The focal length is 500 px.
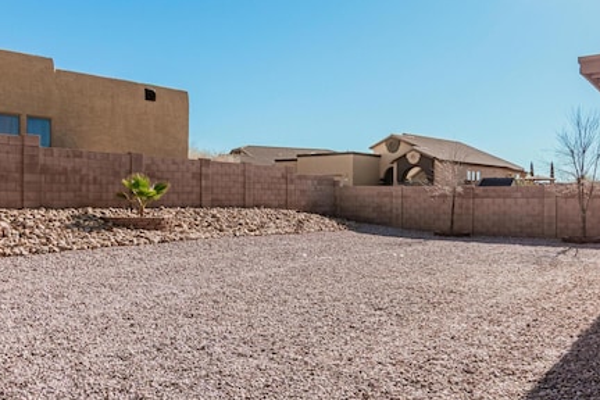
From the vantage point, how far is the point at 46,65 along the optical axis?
678 inches

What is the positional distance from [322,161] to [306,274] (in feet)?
75.0

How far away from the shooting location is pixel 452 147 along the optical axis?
106ft

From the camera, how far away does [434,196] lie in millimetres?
17579

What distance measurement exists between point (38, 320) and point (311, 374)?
3.24m

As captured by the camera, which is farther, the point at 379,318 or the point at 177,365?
the point at 379,318

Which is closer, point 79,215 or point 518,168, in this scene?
point 79,215

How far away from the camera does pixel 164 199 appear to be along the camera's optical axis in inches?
618

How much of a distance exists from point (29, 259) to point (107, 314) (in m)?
4.67

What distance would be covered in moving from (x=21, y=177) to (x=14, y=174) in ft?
0.54

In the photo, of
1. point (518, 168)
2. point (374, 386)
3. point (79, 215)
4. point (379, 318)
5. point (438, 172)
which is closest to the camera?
point (374, 386)

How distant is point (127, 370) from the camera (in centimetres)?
381

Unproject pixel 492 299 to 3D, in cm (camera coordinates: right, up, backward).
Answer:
(241, -124, -617)

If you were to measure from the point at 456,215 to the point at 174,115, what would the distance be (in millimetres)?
11602

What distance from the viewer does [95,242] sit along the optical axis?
1116 cm

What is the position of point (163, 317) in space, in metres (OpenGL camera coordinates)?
(-1.43, -1.24, -5.43)

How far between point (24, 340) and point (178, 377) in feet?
5.99

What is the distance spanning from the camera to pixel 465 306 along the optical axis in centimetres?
580

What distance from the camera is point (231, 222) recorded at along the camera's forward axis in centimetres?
1522

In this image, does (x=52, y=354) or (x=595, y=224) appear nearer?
(x=52, y=354)

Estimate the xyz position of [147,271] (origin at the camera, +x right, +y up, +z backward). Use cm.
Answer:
(-245, -116, -836)

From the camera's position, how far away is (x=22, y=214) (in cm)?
1226

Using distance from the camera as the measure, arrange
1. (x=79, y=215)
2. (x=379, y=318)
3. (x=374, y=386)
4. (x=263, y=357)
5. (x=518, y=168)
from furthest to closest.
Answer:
(x=518, y=168), (x=79, y=215), (x=379, y=318), (x=263, y=357), (x=374, y=386)
